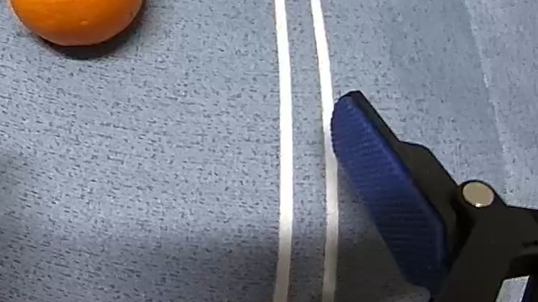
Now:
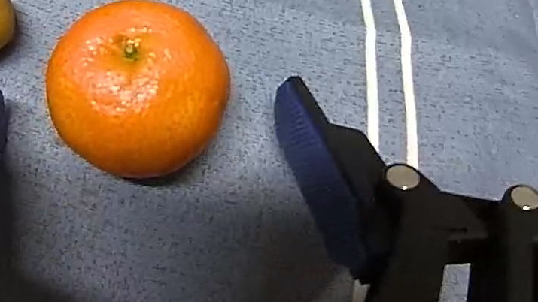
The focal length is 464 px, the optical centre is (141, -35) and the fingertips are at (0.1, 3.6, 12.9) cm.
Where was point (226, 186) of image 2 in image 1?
[156, 57]
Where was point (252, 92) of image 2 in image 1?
out of view
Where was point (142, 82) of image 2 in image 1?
out of view
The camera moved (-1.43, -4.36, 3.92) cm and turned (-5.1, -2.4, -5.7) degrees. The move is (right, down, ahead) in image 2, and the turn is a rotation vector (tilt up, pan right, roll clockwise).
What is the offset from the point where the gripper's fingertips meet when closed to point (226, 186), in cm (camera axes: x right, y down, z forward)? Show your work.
Same point in image 1: (156, 57)
Lens distortion: too large to triangulate
Depth by eye ≈ 11.5 cm
Right of the camera ≈ 2.3 cm
Down from the camera ≈ 6.1 cm
Offset = (right, down, depth) − fingertips = (2.3, 6.1, 11.5) − (0.1, 3.6, 12.9) = (2.2, 2.5, -1.4) cm
Between the fingers? no
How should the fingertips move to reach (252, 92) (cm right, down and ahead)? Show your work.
Same point in image 1: out of view, so can't triangulate
Depth by eye ≈ 13.1 cm
Right of the camera ≈ 3.3 cm
Down from the camera ≈ 3.8 cm
Offset = (right, down, depth) − fingertips = (3.3, 3.8, 13.1) − (0.1, 3.6, 12.9) = (3.2, 0.2, 0.2) cm
Between the fingers? maybe
